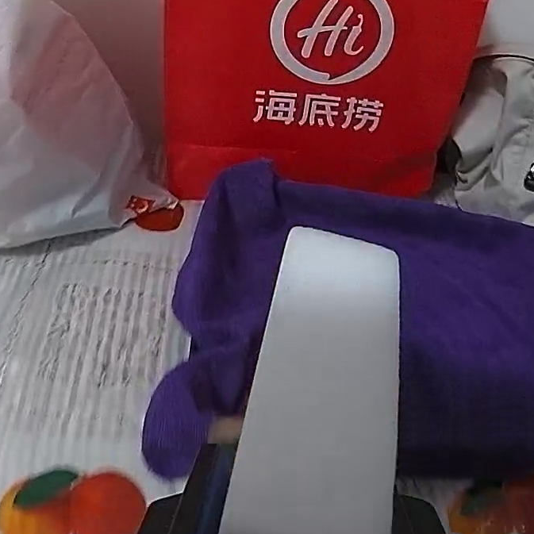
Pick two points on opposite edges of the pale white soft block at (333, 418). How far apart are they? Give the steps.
Actual size ≈ 2.9 cm
Edges: (249, 400), (397, 433)
Size in the image = √((397 - 249)² + (433 - 400)²) = 152 px
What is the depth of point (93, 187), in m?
0.309
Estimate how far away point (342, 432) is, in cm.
8.7
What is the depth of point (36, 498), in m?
0.219
